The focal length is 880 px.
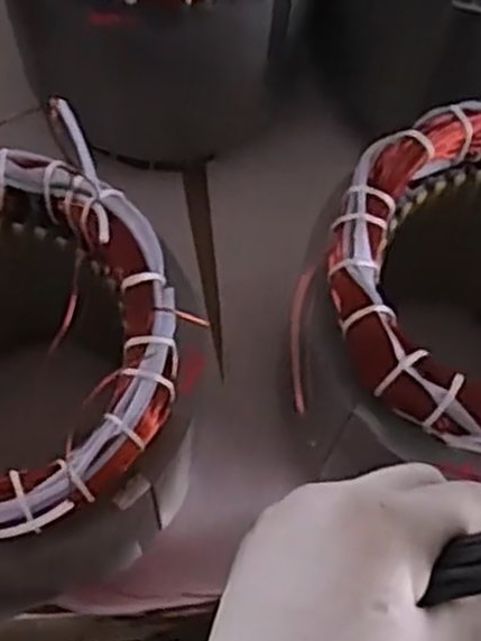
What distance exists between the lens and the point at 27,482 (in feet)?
0.908

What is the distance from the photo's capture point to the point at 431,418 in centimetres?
29.9

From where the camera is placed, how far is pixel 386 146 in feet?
1.099

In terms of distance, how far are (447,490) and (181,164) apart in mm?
292

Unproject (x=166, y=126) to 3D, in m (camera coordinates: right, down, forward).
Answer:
(-0.039, -0.099, 0.468)

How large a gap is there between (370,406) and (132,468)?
0.293ft

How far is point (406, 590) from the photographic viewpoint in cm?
23.9

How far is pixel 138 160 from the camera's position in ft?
1.643

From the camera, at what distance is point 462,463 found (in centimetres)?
31.9

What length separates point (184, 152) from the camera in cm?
49.5

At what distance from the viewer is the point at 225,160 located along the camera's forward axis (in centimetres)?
51.5

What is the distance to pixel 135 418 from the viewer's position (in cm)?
28.6

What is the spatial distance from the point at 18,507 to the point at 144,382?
57 mm

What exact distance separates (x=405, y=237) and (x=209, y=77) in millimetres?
153

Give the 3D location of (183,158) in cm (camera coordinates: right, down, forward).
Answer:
(-3.2, -8.8, 49.9)

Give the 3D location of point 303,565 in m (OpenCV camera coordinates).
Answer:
(0.018, 0.070, 0.244)

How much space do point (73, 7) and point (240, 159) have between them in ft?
0.481

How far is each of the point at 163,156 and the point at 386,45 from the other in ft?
0.425
